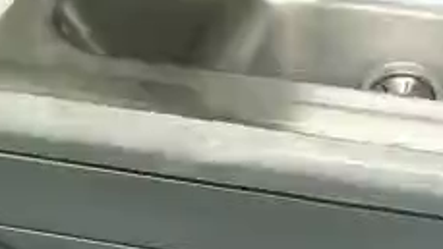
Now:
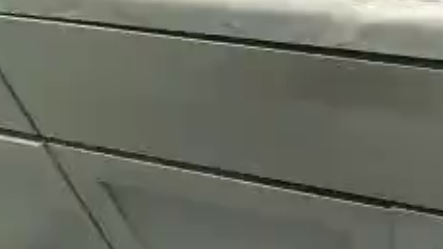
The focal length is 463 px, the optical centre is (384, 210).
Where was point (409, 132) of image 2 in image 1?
[289, 235]
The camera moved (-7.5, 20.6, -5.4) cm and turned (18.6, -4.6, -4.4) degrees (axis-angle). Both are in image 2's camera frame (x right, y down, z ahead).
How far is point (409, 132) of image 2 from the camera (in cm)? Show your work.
In image 1: (289, 235)
Lens distortion: small
With the camera's turn undone = (289, 235) rotated by (-18.6, 4.6, 4.4) degrees = (314, 386)
Shift in y = 386 - 132 = 254 px
Pixels from centre = 386 - 210 = 176 px
Depth = (focal length * move down - pixels from centre * move ahead) / shift = (463 * 20.6 - 176 * (-5.4)) / 254 = (9537.8 - (-950.4)) / 254 = 10488.2 / 254 = 41.3 cm
